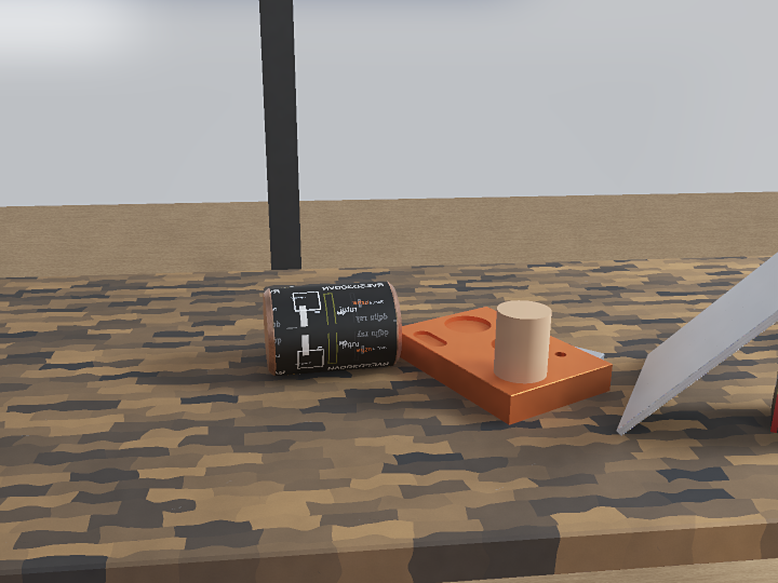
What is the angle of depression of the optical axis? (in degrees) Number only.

19

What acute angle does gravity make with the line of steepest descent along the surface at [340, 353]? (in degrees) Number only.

15

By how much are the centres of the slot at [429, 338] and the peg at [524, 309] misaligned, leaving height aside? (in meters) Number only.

0.096

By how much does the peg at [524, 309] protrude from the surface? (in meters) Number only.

0.053

